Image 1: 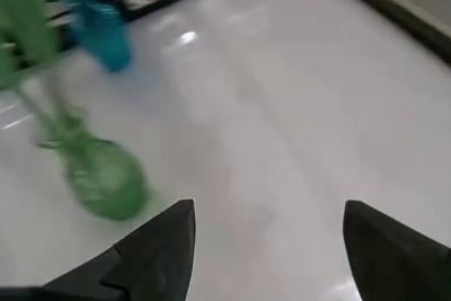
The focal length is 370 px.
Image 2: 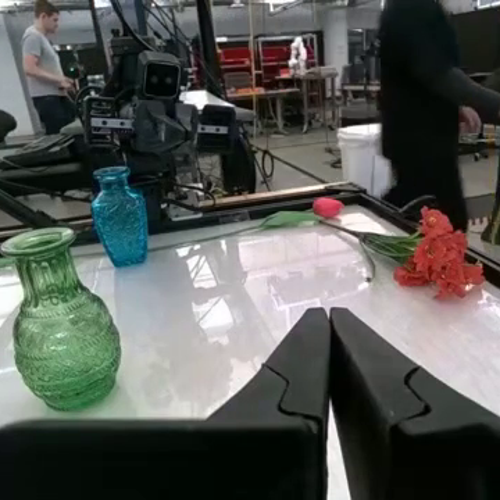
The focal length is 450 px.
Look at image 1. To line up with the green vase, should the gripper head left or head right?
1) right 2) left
2
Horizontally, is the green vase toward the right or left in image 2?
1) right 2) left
2
